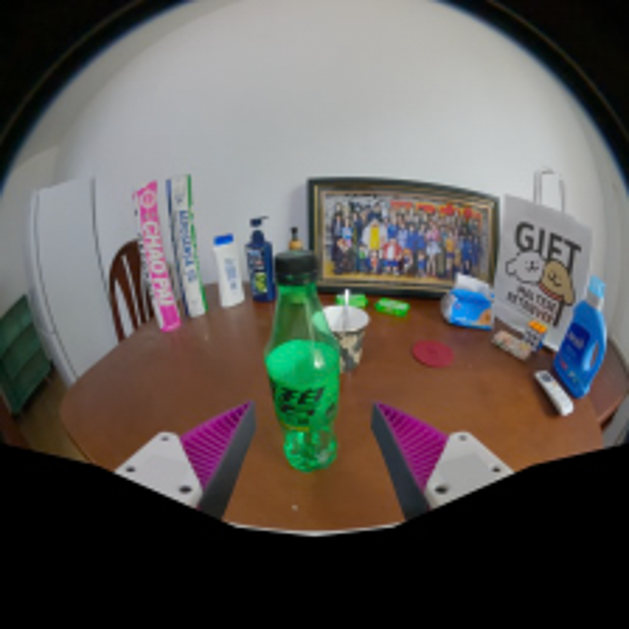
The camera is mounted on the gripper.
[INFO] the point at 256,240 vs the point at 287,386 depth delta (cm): 46.2
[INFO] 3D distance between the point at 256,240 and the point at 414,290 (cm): 47.6
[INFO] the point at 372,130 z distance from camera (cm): 58.7
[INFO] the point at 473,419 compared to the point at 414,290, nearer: point at 473,419
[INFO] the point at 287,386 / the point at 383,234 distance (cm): 61.2
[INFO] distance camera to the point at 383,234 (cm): 67.5
